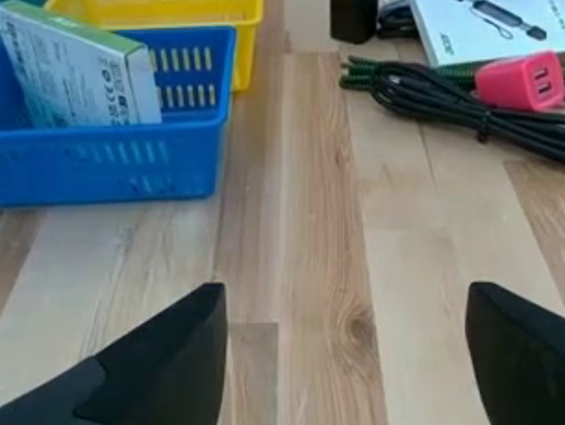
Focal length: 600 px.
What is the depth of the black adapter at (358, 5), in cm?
47.0
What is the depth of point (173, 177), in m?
0.325
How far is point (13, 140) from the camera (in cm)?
29.9
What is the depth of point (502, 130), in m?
0.364
